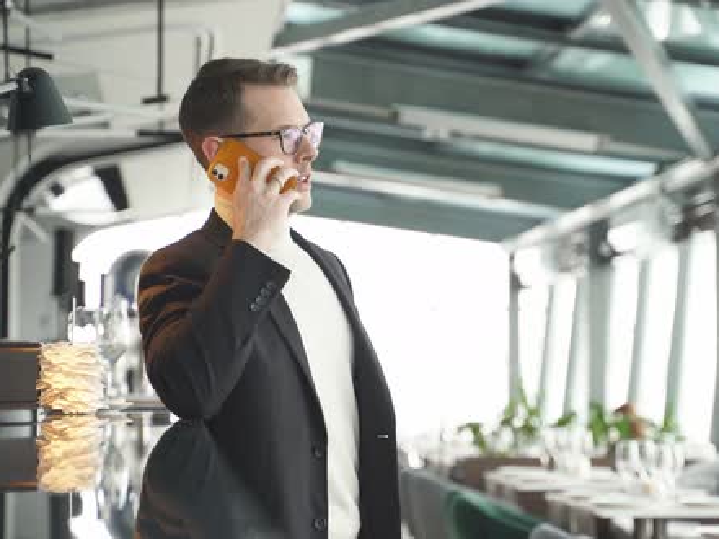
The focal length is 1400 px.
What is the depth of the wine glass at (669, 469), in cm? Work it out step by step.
Opposite edges: (670, 440), (670, 493)
Physical size ≈ 21.6 cm
Size in the image = 493 − 440 = 53 px
Distance from the camera = focal length × physical size / size in the image = 1400 × 21.6 / 53 = 570.6 cm
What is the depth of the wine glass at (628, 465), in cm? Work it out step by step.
Opposite edges: (624, 439), (635, 492)
Physical size ≈ 22.2 cm
Size in the image = √((635 − 624)² + (492 − 439)²) = 54 px
Distance from the camera = focal length × physical size / size in the image = 1400 × 22.2 / 54 = 575.6 cm
